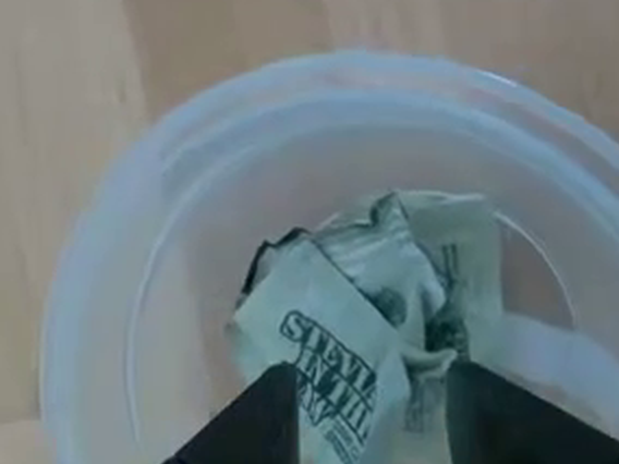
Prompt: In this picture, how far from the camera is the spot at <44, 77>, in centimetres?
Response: 17.7 centimetres

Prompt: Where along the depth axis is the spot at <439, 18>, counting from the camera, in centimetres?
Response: 14.3 centimetres

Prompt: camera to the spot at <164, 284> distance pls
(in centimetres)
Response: 16.5 centimetres

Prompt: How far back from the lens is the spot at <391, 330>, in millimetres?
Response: 129 millimetres

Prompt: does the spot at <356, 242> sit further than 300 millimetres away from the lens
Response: no

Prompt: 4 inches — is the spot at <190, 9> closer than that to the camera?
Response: no

